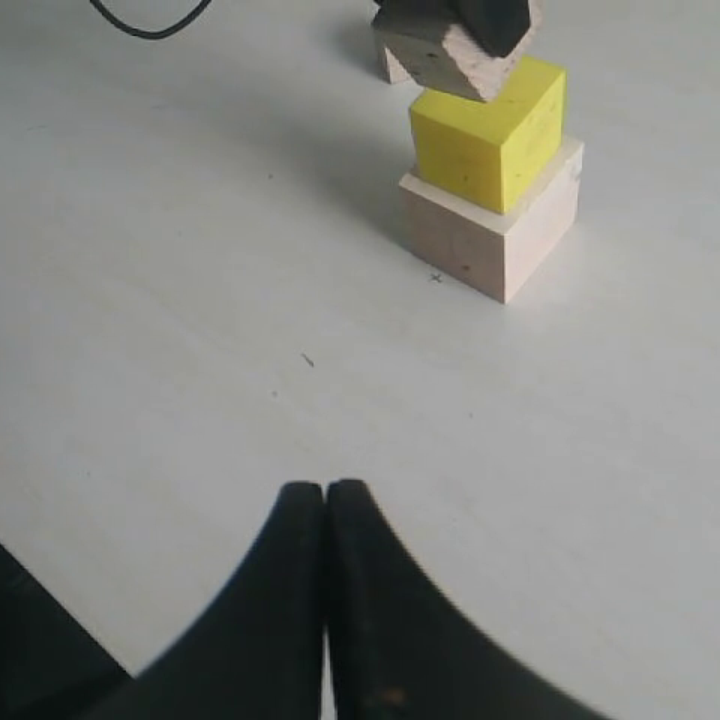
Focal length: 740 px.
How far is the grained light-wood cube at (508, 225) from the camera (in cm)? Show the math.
Physical size ≈ 11.1 cm
Endpoints: (411, 247), (577, 210)
Apparent size = sqrt((577 - 411)^2 + (247 - 210)^2) = 170 px
Distance from the camera = focal length * physical size / apparent size = 740 * 11.1 / 170 = 48.3 cm
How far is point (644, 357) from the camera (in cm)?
45.6
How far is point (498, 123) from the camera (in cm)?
38.8
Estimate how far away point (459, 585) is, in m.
0.416
